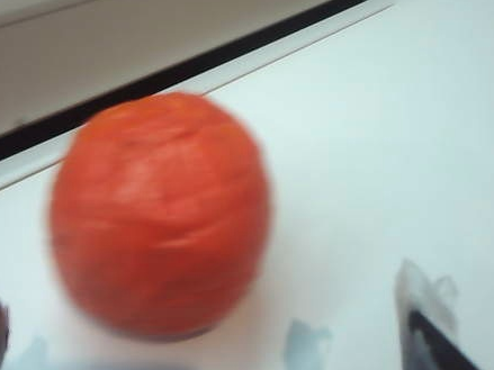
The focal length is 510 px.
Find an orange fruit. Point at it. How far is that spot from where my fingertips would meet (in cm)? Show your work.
Where the fingertips would meet: pixel (198, 325), depth ≈ 9.5 cm
Orange fruit: pixel (160, 215), depth ≈ 13.4 cm
Forward = object depth − fingertip depth = 13.4 − 9.5 = 3.9 cm
Right of the fingertips ≈ -1.4 cm
Down from the fingertips ≈ -1.3 cm
Total distance = √(forward² + right² + down²) = √(3.9² + (-1.4)² + (-1.3)²) = 4.3 cm
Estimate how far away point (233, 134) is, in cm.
15.6
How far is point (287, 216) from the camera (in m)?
0.213
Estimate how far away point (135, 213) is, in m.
0.133
